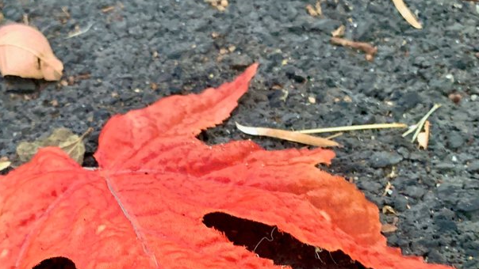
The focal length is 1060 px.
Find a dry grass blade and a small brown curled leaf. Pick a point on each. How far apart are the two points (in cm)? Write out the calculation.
Dry grass blade: at (352, 128), depth ≈ 22.9 cm
Small brown curled leaf: at (22, 53), depth ≈ 23.5 cm
Gap in the image plane ≈ 7.4 cm
Depth gap = 23.5 - 22.9 = 0.6 cm
Distance = sqrt(gap in the image plane^2 + depth gap^2) = sqrt(7.4^2 + 0.6^2) = 7.4 cm
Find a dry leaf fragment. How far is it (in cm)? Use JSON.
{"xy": [288, 136], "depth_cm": 22.7}
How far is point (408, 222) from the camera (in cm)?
21.6
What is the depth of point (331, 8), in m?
0.246
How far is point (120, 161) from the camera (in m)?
0.203
